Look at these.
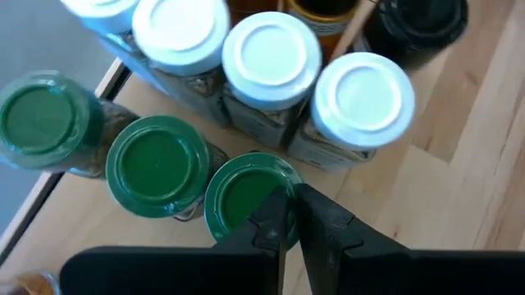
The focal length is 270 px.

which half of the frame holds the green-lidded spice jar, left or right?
left
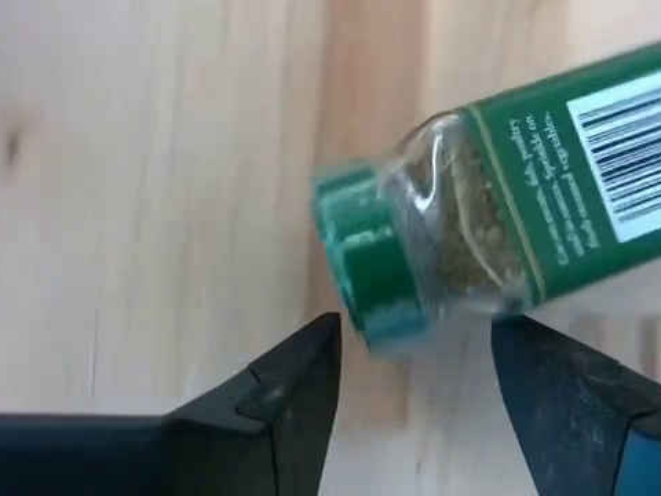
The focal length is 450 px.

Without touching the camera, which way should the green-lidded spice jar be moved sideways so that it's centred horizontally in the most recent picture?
left
